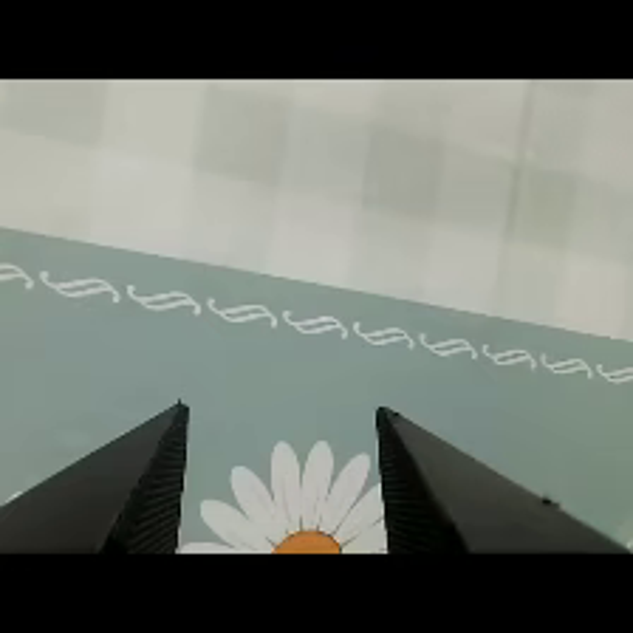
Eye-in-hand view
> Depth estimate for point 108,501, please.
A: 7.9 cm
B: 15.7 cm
A
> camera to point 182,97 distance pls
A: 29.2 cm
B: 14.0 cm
A
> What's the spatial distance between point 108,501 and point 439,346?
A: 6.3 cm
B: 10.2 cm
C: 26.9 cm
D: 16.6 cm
C
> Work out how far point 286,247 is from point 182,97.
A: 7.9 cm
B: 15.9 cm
A
